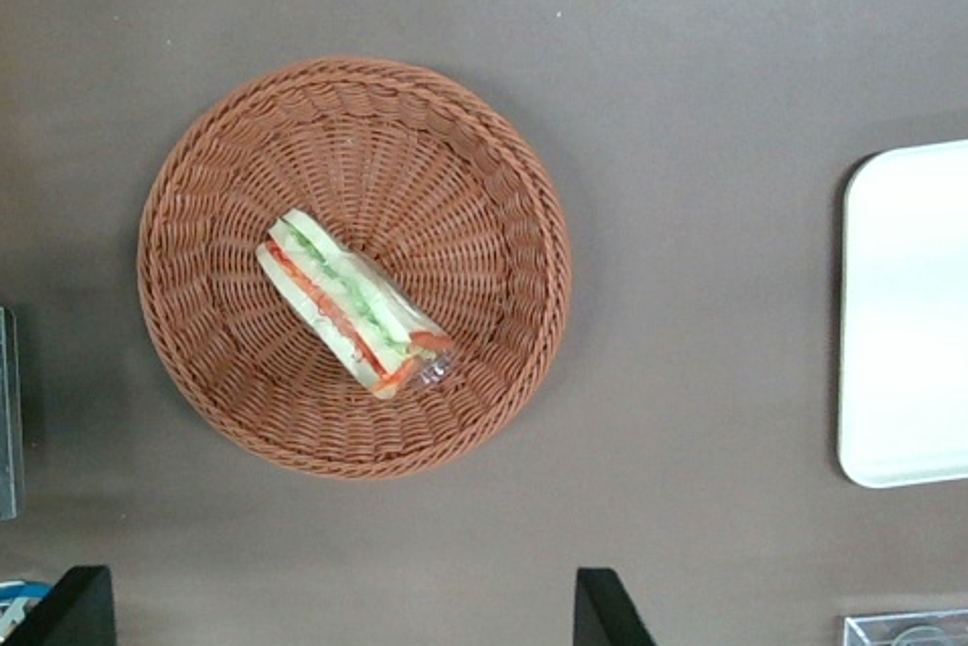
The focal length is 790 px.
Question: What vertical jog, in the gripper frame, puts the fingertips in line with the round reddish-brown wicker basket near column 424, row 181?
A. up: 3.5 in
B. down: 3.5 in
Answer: A

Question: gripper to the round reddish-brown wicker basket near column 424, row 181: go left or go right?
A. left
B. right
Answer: B

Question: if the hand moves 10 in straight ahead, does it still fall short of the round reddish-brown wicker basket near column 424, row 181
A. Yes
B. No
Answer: A

